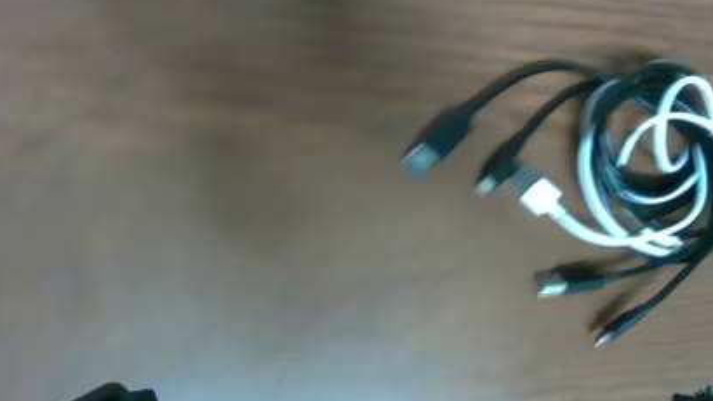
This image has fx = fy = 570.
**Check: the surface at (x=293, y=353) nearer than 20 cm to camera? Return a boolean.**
false

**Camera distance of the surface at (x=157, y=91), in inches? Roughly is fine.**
approx. 11 in

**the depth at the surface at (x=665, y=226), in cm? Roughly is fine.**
approx. 29 cm

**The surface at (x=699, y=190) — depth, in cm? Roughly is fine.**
approx. 30 cm

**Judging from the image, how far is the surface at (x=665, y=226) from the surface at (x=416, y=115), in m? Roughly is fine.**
approx. 0.15 m

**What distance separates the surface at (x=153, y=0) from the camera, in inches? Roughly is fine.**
approx. 11 in

